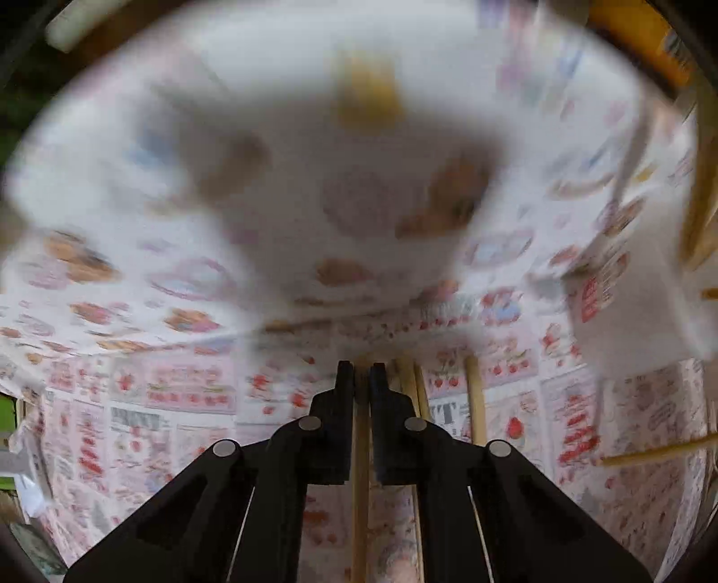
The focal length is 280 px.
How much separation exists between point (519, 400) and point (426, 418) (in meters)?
0.06

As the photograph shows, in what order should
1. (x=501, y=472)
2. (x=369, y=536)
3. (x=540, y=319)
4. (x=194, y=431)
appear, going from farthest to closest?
(x=540, y=319)
(x=194, y=431)
(x=369, y=536)
(x=501, y=472)

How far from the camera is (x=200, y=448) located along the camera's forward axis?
121 mm

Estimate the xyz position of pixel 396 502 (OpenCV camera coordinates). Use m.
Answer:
(0.019, 0.102, 0.110)

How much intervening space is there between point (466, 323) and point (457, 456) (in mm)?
100

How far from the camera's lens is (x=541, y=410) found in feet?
0.41

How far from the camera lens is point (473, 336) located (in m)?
0.15

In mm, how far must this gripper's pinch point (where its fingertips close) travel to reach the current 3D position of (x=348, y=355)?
15

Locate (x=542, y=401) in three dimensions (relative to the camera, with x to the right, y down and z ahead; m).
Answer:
(0.108, 0.060, 0.127)

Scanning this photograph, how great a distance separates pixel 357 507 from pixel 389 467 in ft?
0.26

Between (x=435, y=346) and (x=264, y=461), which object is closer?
(x=264, y=461)

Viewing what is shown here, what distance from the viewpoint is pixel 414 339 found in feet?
0.48

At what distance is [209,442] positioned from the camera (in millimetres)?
124

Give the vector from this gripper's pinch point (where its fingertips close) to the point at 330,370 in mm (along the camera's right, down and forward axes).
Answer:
(-14, 3, 10)

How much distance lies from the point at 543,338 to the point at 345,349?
4.84 inches

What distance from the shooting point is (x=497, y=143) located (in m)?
0.05

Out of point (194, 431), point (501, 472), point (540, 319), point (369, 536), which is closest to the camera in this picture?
point (501, 472)

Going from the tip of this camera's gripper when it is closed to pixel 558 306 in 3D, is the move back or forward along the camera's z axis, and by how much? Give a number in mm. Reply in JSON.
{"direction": "forward", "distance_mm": 21}

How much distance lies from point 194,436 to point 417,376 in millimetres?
132

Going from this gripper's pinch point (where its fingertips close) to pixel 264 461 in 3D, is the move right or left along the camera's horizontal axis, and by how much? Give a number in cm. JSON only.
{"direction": "left", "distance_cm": 2.5}

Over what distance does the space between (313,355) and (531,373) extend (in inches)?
5.01

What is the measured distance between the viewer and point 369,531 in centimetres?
10.3

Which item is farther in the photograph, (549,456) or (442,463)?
(549,456)

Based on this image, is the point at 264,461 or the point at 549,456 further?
the point at 549,456

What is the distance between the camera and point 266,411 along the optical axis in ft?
0.43

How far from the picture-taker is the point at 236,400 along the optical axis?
0.13m

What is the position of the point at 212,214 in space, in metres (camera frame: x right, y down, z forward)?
(-0.031, -0.018, 0.051)
